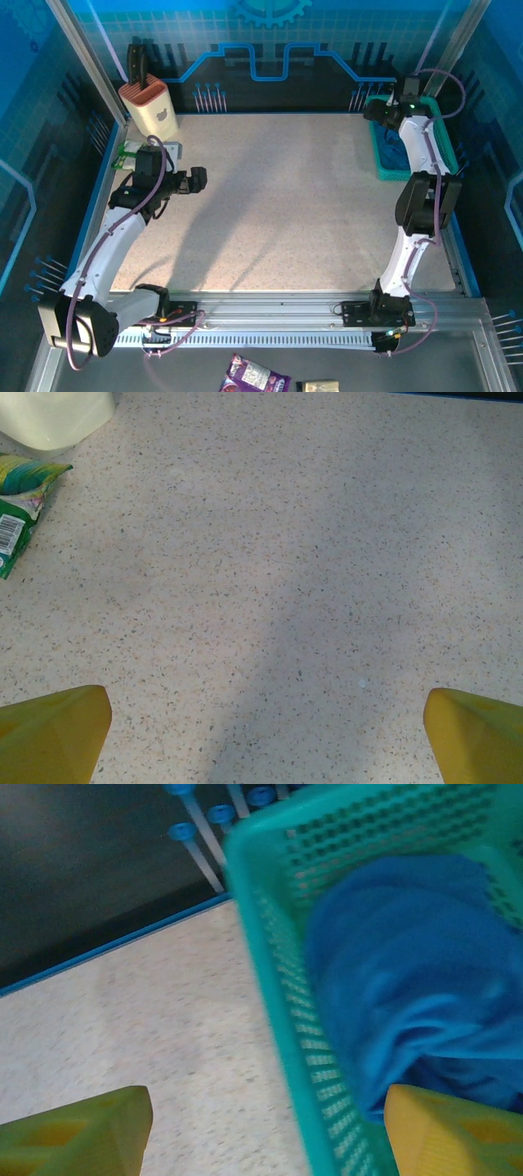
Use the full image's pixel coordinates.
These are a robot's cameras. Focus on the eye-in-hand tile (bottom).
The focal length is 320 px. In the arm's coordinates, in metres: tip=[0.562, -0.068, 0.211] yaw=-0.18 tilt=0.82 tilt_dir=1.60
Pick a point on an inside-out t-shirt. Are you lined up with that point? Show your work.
Inside-out t-shirt: pixel (409, 971)
Where the gripper would land if it went straight down: (302, 1098)
Offset right in the image ~ 0.065 m
Offset up in the image ~ 0.069 m
Image right, in the arm's axes = (cos(yaw), sin(yaw)) = (cos(-0.18), sin(-0.18)) = (0.984, -0.179)
Image up, in the arm's axes = (-sin(yaw), cos(yaw)) = (0.179, 0.984)
Move = offset right * image right + offset up * image up = 0.065 * (0.984, -0.179) + 0.069 * (0.179, 0.984) = (0.076, 0.056) m
New position = tip + move = (0.562, -0.068) + (0.076, 0.056) = (0.638, -0.012) m
Length of the move = sqrt(0.076**2 + 0.056**2) = 0.094 m
Lined up (within 0.02 m)? 0.094 >= 0.02, so no
